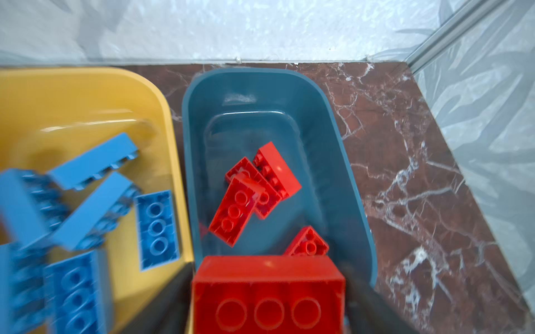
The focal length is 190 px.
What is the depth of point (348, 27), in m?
0.322
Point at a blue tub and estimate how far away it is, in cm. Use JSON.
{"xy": [246, 108], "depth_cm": 25.5}
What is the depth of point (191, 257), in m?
0.144
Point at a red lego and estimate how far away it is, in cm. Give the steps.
Position in the image: (281, 295)
Endpoints: (192, 294), (344, 294)
Span in the image = 344 − 192 = 152 px
True span ≈ 5.9 cm
Distance = focal length × true span ÷ span in the image = 190 × 5.9 ÷ 152 = 7.4 cm
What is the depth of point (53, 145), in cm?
19.2
